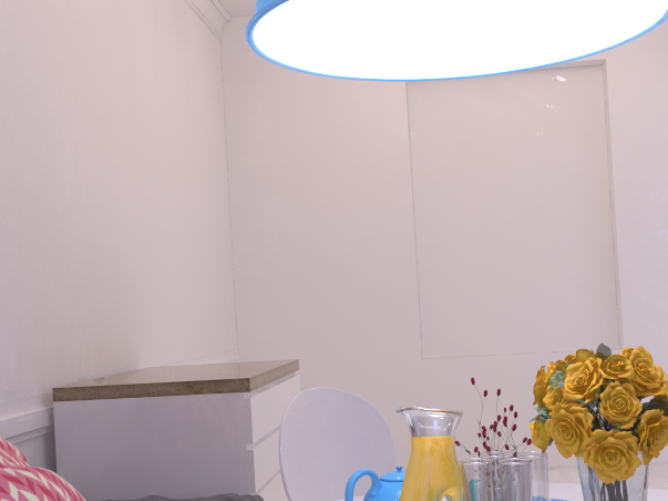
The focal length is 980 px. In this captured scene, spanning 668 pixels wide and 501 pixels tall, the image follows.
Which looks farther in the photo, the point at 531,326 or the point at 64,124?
the point at 531,326

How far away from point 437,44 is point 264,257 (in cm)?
467

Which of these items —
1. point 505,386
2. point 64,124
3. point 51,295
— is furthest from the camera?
point 505,386

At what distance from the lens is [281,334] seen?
617 cm

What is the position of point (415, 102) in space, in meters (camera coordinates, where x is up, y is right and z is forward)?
(0.94, 0.52, 6.29)

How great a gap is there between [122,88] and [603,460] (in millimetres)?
3388

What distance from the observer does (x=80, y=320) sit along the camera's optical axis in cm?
362

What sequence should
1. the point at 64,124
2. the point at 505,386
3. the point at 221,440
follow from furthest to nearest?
the point at 505,386 → the point at 64,124 → the point at 221,440

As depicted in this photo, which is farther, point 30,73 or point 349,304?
point 349,304

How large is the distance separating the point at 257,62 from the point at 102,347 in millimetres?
2938

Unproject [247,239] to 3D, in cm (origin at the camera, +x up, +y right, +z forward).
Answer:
(6, -54, 623)

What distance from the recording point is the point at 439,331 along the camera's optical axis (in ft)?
20.3

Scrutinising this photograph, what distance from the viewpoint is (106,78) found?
162 inches

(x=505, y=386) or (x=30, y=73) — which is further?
(x=505, y=386)

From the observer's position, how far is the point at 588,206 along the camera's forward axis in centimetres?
613

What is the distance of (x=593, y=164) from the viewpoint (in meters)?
6.14

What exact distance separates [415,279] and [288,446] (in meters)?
3.74

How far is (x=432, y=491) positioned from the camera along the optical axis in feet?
4.70

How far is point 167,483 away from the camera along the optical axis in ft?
10.3

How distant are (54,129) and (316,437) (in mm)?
1625

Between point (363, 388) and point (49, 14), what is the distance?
328 cm

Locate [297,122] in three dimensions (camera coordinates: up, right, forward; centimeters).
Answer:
(80, -23, 623)

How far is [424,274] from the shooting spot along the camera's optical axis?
622 centimetres
